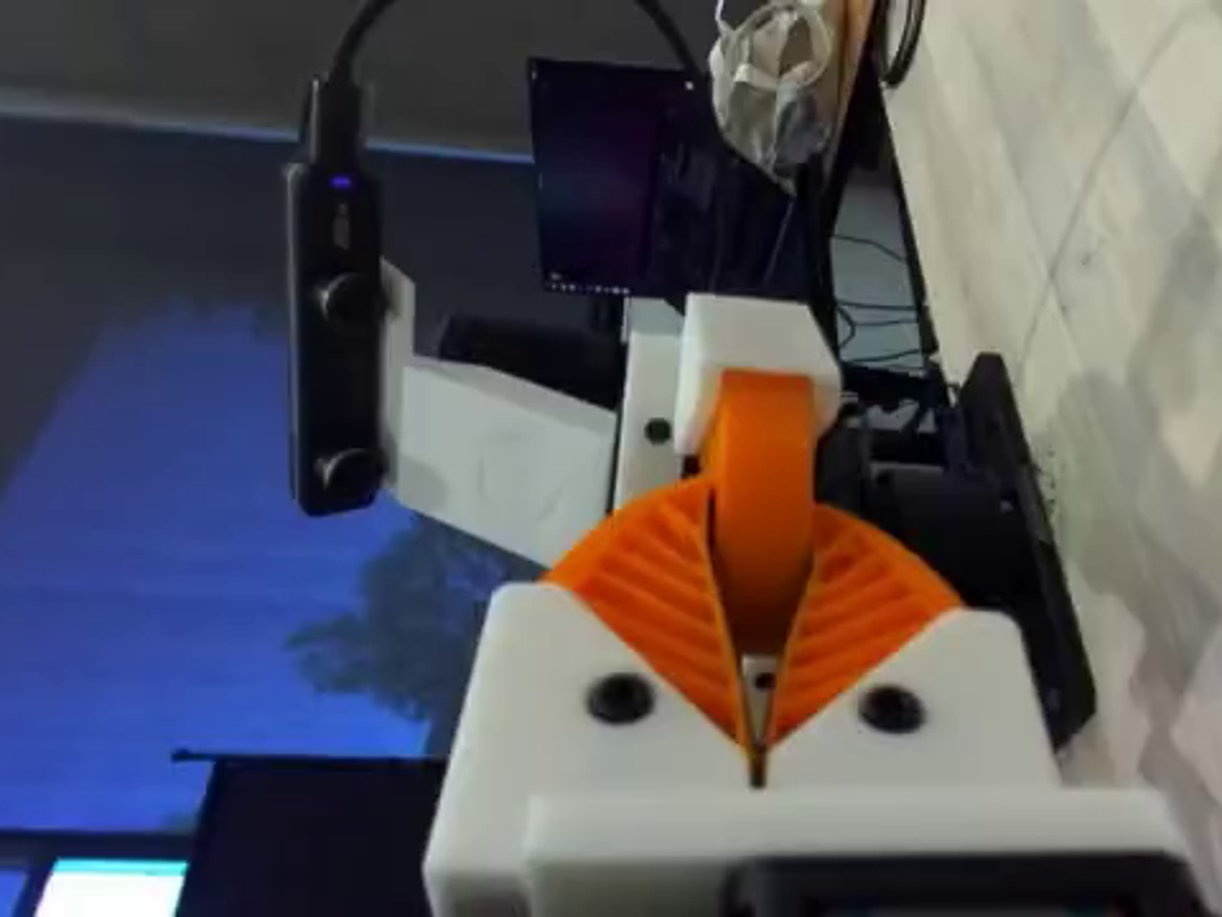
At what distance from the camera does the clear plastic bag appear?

about 134.2cm

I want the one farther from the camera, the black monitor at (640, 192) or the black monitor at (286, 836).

the black monitor at (640, 192)

